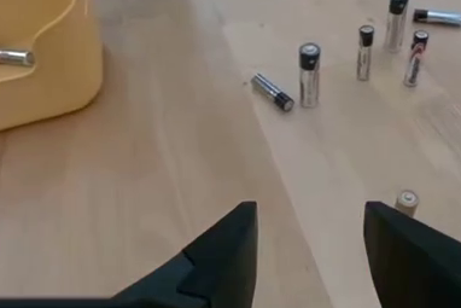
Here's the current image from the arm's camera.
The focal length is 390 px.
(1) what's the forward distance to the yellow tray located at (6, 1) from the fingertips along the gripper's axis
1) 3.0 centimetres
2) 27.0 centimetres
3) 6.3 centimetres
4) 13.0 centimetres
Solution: 2) 27.0 centimetres
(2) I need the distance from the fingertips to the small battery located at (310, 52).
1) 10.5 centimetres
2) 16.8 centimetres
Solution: 2) 16.8 centimetres
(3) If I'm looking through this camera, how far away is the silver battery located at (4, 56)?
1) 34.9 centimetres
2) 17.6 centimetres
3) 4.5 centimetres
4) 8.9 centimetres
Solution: 1) 34.9 centimetres
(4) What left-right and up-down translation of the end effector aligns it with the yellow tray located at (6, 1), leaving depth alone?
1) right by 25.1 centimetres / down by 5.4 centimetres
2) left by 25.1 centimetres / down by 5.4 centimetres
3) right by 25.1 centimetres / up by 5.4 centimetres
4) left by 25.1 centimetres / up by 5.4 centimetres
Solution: 4) left by 25.1 centimetres / up by 5.4 centimetres
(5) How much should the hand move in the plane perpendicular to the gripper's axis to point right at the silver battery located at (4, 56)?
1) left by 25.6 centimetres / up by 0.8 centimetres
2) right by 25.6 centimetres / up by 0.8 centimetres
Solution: 1) left by 25.6 centimetres / up by 0.8 centimetres
